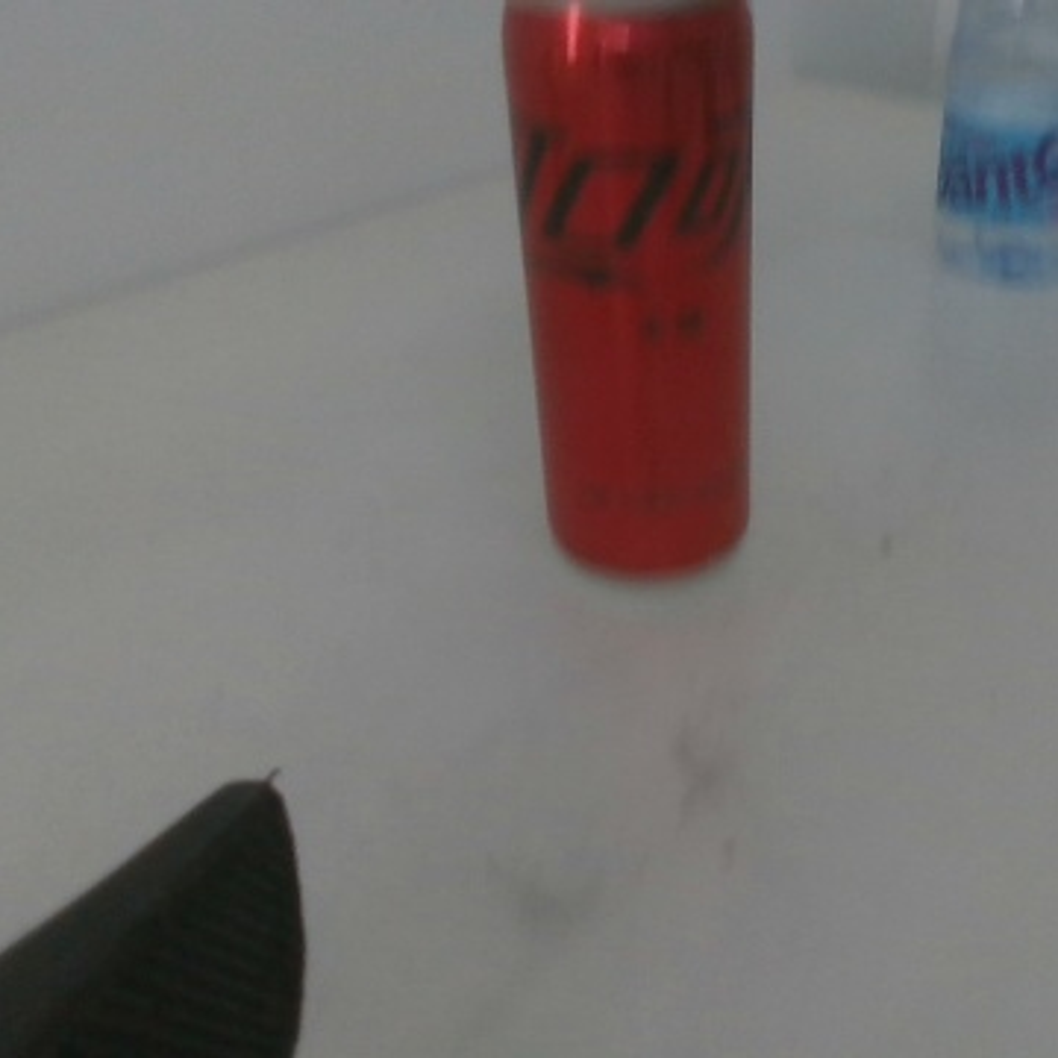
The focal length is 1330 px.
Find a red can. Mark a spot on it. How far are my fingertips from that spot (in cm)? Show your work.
Where the fingertips would meet: pixel (696, 876), depth ≈ 11.9 cm
Red can: pixel (630, 72), depth ≈ 26.1 cm
Ahead = object depth - fingertip depth = 26.1 - 11.9 = 14.2 cm
Right of the fingertips ≈ -0.8 cm
Down from the fingertips ≈ -12.1 cm
Total distance = sqrt(ahead^2 + right^2 + down^2) = sqrt(14.2^2 + (-0.8)^2 + (-12.1)^2) = 18.7 cm
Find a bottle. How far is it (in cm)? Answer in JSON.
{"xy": [1035, 63], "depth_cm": 45.7}
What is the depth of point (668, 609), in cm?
36.1
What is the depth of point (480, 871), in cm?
28.2
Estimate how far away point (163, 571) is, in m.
0.389
